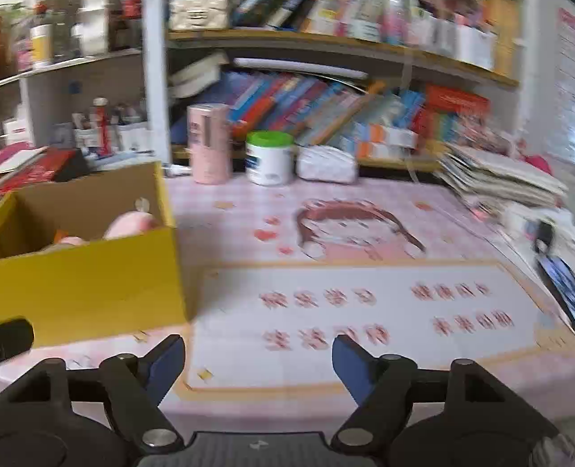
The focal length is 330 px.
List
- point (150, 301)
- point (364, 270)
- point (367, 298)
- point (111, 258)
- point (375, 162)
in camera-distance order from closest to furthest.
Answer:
1. point (111, 258)
2. point (150, 301)
3. point (367, 298)
4. point (364, 270)
5. point (375, 162)

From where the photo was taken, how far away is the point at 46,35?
1.957ft

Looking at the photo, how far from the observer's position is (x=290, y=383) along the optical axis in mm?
286

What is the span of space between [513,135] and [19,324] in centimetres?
106.7

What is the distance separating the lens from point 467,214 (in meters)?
0.663

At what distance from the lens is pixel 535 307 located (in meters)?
0.398

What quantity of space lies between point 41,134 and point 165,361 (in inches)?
38.68

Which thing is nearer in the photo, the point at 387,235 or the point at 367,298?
the point at 367,298

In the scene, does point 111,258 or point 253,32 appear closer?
point 111,258

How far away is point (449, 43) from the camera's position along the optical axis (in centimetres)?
64.4

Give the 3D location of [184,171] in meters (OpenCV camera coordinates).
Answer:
(-0.228, -0.143, 0.716)

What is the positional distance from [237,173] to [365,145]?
318 mm

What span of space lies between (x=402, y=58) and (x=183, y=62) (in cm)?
55.5

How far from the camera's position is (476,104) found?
31.76 inches

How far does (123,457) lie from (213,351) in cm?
28.4

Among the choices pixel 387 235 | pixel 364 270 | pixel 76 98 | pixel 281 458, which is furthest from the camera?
pixel 76 98

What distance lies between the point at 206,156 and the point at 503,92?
86.7cm

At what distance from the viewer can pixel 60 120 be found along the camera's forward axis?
837 mm

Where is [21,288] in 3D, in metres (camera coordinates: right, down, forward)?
(-0.250, 0.047, 0.237)

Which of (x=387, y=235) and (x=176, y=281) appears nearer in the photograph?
(x=176, y=281)

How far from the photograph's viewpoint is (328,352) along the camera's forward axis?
32.3 centimetres

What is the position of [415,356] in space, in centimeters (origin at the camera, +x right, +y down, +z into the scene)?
(13.9, 12.8, 32.1)

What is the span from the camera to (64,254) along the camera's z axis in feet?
0.803
